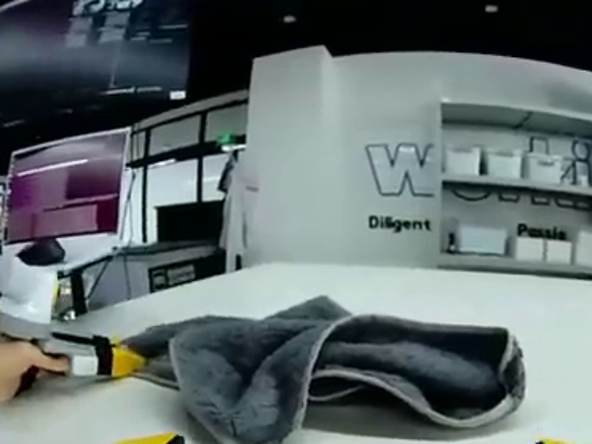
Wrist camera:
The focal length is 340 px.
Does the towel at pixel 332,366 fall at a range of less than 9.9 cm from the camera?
no
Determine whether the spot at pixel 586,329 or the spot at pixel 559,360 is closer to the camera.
the spot at pixel 559,360
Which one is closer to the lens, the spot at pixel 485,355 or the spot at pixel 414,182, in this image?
the spot at pixel 485,355
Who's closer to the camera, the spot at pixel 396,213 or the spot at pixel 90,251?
the spot at pixel 90,251
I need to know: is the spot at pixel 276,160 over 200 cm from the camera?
yes
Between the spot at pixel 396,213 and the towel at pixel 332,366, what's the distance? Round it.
about 271 cm
